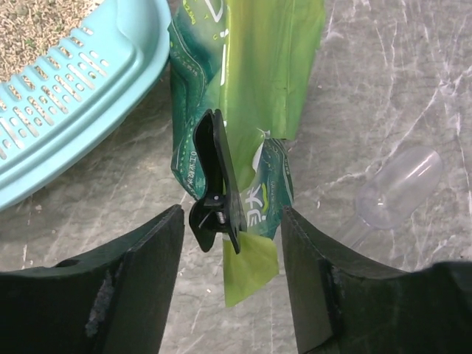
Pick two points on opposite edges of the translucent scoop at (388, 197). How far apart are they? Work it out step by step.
Real size ~ 7.0 cm
Edges: (371, 179), (406, 217)
Size in the image = sqrt((406 - 371)**2 + (217 - 179)**2) = 52 px
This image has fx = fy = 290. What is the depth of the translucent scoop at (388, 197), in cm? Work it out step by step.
Distance = focal length * real size / size in the image = 290 * 7.0 / 52 = 39.0 cm
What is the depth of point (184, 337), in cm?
33.4
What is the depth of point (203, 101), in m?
0.211
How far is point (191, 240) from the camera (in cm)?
34.3
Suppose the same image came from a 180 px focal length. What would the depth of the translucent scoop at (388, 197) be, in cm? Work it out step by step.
Distance = focal length * real size / size in the image = 180 * 7.0 / 52 = 24.2 cm
